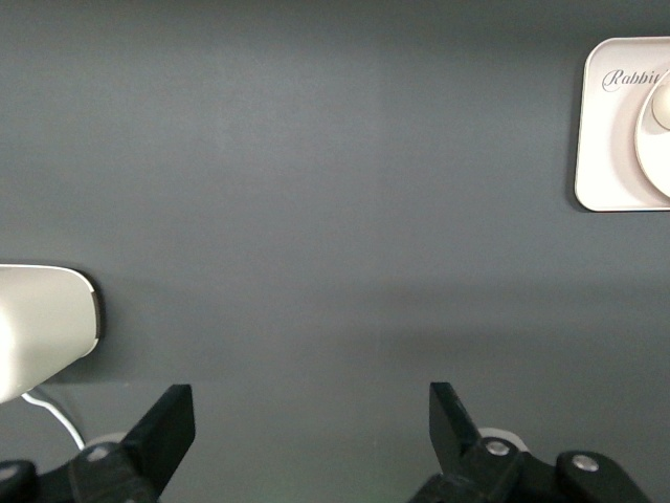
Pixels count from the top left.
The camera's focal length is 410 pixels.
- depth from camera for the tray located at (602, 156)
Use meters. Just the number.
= 0.546
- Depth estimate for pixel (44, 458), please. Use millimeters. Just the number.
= 629
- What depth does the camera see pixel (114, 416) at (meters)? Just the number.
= 0.617
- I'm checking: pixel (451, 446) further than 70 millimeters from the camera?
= yes
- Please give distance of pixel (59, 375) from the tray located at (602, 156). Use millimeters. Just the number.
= 842
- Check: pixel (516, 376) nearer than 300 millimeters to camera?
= no
